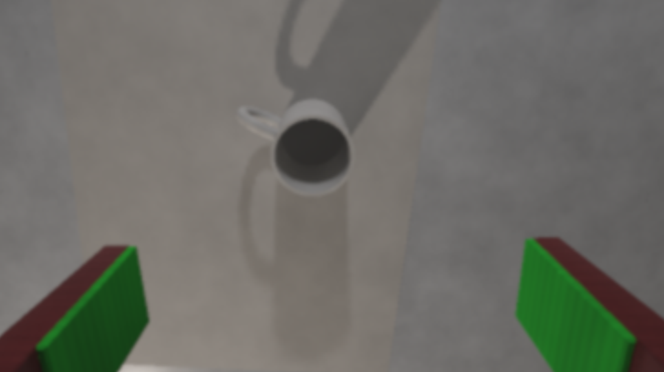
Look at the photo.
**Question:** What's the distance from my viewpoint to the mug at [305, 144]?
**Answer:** 0.425 meters.

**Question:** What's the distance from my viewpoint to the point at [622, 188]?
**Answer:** 0.460 meters.

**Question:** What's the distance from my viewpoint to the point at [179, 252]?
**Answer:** 0.459 meters.

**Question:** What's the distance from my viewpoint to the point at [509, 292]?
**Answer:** 0.494 meters.

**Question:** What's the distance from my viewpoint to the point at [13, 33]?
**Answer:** 0.384 meters.

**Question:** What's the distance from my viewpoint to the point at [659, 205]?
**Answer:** 0.468 meters.

